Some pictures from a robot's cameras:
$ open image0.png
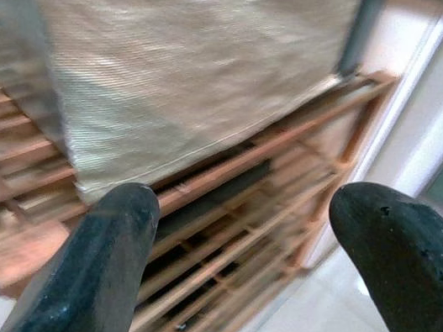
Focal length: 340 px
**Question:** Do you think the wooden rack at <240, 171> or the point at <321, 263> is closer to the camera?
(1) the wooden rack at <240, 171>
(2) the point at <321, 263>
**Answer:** 1

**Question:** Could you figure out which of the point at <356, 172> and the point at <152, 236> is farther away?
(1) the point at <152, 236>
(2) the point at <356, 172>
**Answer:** 2

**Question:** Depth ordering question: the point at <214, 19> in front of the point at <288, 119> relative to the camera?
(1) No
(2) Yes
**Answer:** 2

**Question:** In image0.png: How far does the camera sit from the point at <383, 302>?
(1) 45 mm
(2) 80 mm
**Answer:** 2

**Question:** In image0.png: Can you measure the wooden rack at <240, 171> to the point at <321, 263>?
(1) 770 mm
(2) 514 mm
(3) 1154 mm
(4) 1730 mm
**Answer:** 1

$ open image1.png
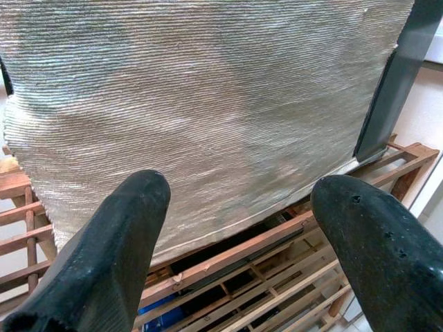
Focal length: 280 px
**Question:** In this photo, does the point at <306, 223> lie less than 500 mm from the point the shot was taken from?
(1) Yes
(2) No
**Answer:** 1

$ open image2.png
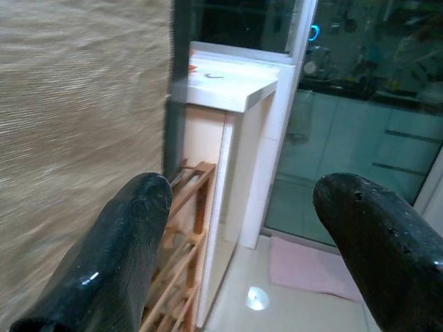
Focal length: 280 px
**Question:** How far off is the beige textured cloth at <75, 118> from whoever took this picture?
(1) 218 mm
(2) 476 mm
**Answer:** 1

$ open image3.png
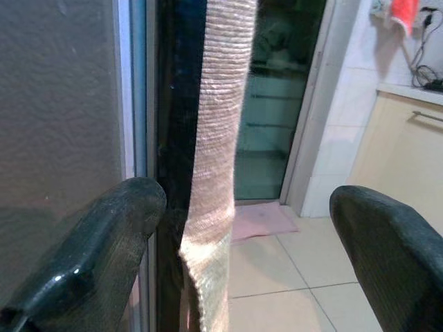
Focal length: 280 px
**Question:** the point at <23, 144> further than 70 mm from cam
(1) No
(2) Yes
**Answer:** 2

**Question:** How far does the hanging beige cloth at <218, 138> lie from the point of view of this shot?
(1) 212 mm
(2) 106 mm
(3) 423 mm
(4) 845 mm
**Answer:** 2

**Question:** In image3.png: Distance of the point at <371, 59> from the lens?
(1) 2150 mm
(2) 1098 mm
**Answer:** 2

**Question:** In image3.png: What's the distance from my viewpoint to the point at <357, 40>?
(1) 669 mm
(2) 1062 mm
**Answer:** 2

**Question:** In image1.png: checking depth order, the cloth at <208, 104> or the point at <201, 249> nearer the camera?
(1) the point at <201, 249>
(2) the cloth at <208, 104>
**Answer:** 2

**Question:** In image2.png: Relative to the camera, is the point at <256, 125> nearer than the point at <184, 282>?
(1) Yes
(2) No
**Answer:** 2

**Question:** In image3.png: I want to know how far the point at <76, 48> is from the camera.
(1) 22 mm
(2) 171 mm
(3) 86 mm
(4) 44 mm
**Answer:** 3

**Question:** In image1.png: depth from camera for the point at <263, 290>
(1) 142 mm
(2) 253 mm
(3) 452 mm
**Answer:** 3

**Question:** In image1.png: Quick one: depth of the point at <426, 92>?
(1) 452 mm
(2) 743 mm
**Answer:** 1

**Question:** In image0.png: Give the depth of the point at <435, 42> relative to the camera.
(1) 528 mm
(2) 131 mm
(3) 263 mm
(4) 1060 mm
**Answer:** 1

